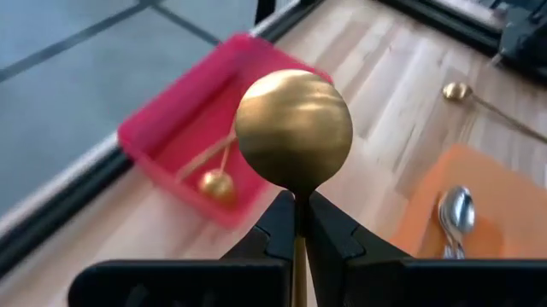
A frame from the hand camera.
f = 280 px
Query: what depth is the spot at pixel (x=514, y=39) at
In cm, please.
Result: approximately 48.8 cm
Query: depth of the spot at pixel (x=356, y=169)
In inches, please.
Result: approximately 12.5 in
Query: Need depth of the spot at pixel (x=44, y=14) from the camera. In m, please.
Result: approximately 1.566 m
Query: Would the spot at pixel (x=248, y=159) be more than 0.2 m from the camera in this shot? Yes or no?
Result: no
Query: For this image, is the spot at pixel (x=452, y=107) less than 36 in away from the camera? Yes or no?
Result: yes
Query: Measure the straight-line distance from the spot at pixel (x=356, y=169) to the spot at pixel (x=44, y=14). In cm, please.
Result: approximately 205.7 cm
